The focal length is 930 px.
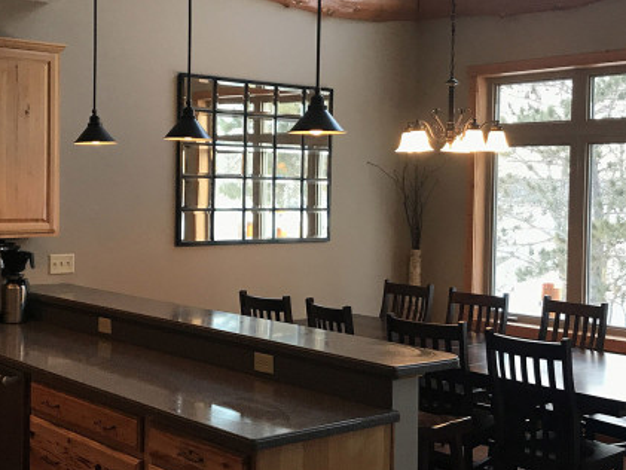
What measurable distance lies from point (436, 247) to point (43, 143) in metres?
3.29

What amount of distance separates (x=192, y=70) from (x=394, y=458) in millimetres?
3384

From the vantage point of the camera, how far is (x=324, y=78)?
6.48 m

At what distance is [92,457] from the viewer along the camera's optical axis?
127 inches

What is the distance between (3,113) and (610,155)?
12.4 feet

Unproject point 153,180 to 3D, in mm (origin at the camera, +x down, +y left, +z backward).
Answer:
(-326, 955, -5549)

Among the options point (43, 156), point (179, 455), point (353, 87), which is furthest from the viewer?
point (353, 87)

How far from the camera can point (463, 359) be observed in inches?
166

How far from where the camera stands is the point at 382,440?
289cm

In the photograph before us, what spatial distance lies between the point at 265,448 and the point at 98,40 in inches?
133

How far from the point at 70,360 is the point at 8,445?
0.44 metres

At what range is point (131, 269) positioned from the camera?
5472 millimetres

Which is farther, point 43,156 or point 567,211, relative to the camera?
point 567,211

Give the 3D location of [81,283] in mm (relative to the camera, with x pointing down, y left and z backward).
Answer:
(276, 1322, -5254)

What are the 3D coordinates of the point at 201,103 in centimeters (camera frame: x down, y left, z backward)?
(-82, 69, -575)

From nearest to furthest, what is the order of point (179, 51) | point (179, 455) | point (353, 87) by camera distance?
point (179, 455), point (179, 51), point (353, 87)

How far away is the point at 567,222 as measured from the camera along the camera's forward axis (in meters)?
6.38

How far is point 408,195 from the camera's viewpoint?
702 centimetres

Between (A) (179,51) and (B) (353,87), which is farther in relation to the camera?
(B) (353,87)

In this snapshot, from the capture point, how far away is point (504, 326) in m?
5.23

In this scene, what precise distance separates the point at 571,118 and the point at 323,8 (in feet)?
5.91

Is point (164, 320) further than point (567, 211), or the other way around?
point (567, 211)

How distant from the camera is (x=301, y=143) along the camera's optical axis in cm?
632
